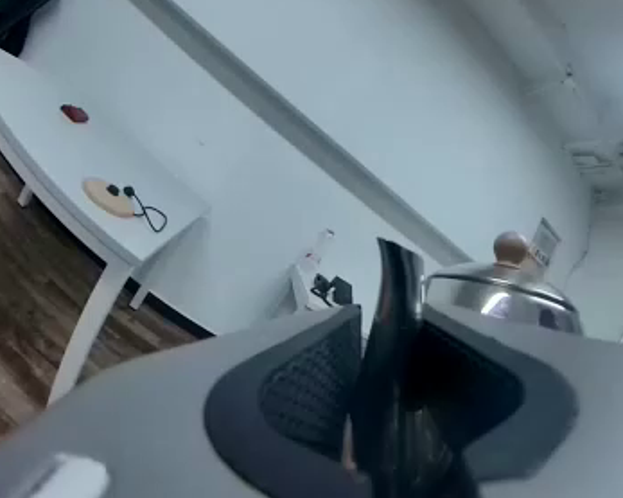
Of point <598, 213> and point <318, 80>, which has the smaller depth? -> Point <318, 80>.
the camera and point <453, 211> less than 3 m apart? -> Yes.
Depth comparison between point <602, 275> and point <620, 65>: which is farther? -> Point <602, 275>.
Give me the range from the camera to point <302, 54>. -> About 1.29 m.
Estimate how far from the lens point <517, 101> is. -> About 1.47 m.
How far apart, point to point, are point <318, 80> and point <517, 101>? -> About 1.59 m.
